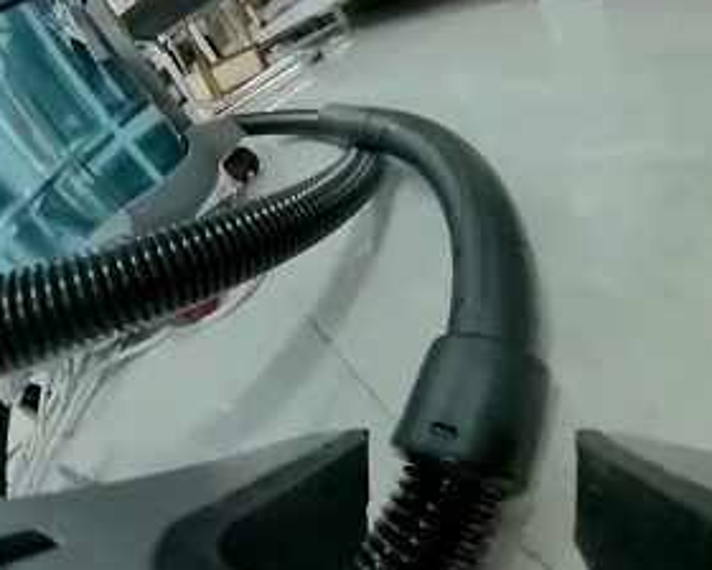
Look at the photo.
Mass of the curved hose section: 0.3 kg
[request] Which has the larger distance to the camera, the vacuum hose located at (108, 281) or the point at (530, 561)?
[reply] The vacuum hose located at (108, 281)
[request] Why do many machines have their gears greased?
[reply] Grease reduces friction and wear between the gear teeth as they turn against each other.
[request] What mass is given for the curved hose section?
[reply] The curved hose section's mass is given as 0.3 kg.
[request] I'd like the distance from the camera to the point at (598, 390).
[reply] About 0.127 metres
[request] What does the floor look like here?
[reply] It is a pale, smooth, slightly shiny floor with thin seams like those between tiles.
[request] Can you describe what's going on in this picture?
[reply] A dark ribbed hose with a smooth curved section loops across a pale, shiny floor, with its near end between two dark gripper jaws. On the left there is a bluish-green transparent container with grey trim, and some pale cables lie on the floor below it. More items and some metal framing are visible in the background.
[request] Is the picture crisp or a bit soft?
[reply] It is a bit soft, with fine details looking slightly blurred.
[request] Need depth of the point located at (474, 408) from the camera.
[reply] About 0.112 metres
